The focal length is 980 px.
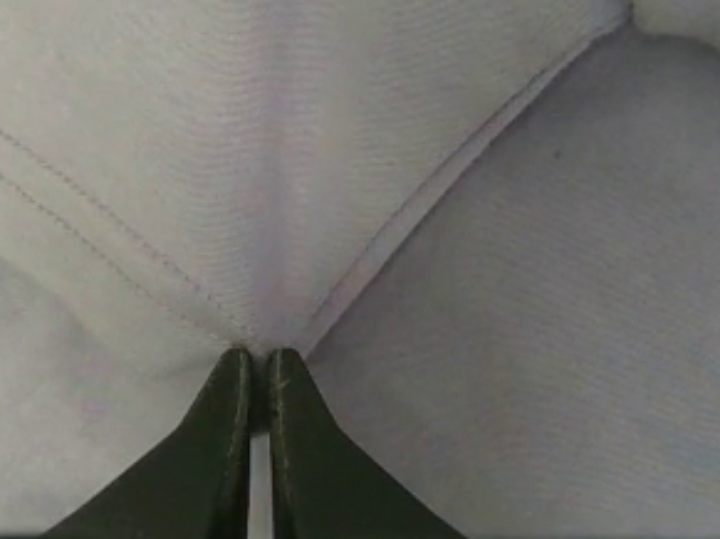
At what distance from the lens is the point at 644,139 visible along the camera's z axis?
0.144 m

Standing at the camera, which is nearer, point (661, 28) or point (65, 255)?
point (661, 28)

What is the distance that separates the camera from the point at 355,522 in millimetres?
84

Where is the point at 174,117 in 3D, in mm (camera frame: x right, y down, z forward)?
(-31, -25, 160)

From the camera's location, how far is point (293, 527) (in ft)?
0.277

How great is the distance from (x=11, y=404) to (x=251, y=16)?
0.287 feet

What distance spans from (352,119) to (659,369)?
0.059 metres

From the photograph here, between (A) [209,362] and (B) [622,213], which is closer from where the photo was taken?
(B) [622,213]

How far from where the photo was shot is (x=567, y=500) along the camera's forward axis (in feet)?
0.496

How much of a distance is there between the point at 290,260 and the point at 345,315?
0.013m

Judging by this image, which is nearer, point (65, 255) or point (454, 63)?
point (454, 63)

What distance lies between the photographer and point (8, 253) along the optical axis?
0.176m

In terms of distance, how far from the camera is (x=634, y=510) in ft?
0.487

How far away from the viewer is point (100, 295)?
0.171m

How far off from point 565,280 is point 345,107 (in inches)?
1.69

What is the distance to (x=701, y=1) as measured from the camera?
13.5 centimetres

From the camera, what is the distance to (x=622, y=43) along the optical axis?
144mm

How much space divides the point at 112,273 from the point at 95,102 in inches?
1.18

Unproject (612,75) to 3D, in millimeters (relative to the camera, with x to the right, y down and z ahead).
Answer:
(36, -28, 144)

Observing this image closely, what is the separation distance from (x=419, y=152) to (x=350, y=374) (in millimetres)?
38

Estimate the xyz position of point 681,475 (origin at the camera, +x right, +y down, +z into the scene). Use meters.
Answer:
(0.046, 0.030, 0.146)
